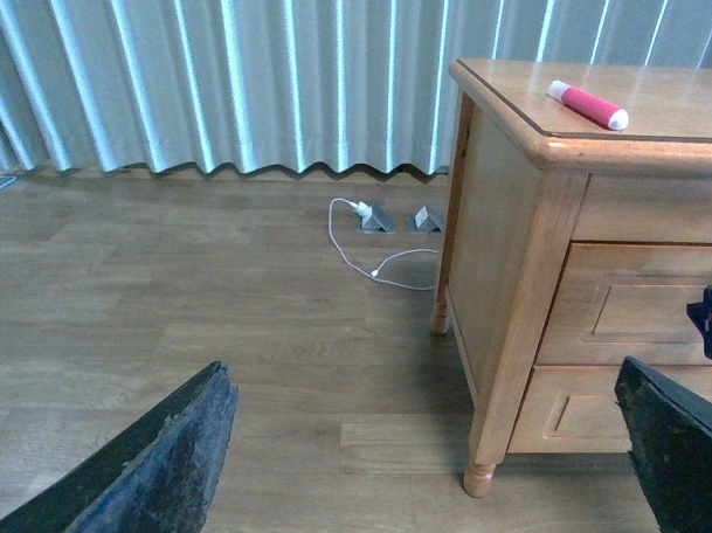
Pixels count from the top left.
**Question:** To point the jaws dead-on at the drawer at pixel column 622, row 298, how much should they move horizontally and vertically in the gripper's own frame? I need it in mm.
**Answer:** right by 234 millimetres and down by 170 millimetres

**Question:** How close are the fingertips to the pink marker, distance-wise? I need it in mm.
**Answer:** 361 millimetres

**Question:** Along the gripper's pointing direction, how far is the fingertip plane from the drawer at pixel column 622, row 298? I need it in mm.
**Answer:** 308 millimetres

